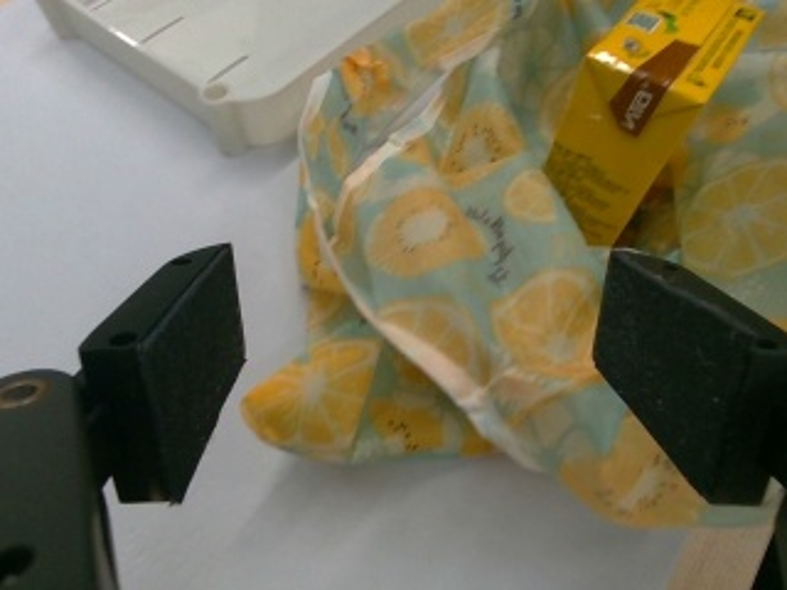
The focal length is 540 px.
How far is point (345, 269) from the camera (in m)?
0.19
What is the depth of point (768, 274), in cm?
18.5
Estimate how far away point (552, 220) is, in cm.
18.2
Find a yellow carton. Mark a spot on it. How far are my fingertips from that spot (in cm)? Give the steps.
Where the fingertips would meet: at (407, 272), depth ~ 10.8 cm
Yellow carton: at (657, 67), depth ~ 16.9 cm
Ahead = object depth - fingertip depth = 16.9 - 10.8 = 6.1 cm
Right of the fingertips ~ 8.3 cm
Down from the fingertips ~ -6.8 cm
Straight-line distance = sqrt(ahead**2 + right**2 + down**2) = sqrt(6.1**2 + 8.3**2 + (-6.8)**2) = 12.3 cm
